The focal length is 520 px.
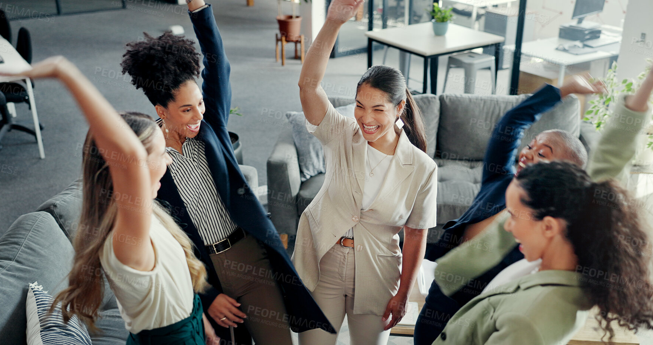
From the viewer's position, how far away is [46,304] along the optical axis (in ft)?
6.17

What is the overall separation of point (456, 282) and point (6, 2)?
460 inches

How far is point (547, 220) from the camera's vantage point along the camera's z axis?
38.8 inches

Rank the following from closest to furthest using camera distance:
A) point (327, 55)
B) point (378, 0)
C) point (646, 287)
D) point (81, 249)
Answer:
point (646, 287), point (81, 249), point (327, 55), point (378, 0)

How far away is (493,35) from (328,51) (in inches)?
172

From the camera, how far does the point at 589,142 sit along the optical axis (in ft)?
11.6

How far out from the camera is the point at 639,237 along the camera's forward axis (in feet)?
3.25

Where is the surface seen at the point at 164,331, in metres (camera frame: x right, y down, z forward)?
(-0.40, 0.39, 1.28)

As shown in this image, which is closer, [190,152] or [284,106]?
[190,152]

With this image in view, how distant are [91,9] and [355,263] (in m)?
10.1

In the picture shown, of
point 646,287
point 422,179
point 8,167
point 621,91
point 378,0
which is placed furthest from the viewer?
point 378,0

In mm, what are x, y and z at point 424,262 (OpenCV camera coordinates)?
(494, 455, 2610)

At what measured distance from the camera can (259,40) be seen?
8.35 meters

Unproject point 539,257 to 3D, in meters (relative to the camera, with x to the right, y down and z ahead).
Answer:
(0.42, 0.17, 1.03)

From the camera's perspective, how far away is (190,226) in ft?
5.35

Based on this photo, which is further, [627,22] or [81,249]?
[627,22]

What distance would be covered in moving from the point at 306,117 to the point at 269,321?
0.71m

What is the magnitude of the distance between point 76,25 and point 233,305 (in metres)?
8.86

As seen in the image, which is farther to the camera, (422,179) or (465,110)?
(465,110)

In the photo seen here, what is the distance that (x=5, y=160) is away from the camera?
462 centimetres

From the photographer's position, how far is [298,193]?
3.38 meters

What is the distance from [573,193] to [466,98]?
2.87 meters

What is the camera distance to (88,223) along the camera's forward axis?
46.3 inches
